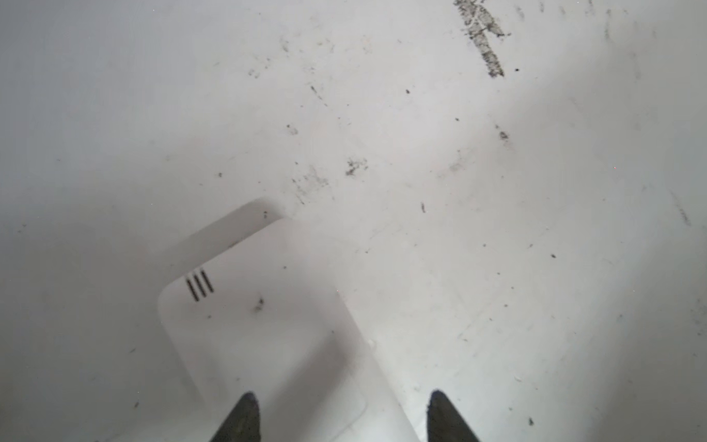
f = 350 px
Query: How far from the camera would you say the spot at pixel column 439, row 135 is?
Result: about 16.6 cm
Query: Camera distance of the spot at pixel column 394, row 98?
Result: about 16.1 cm
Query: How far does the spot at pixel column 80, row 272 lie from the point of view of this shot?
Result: about 11.3 cm
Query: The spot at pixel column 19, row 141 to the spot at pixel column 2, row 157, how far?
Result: about 0.7 cm
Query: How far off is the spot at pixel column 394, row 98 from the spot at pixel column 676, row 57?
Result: about 21.9 cm
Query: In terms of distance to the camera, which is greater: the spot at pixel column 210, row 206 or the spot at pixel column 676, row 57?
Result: the spot at pixel column 676, row 57
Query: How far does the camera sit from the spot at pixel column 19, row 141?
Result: about 11.2 cm
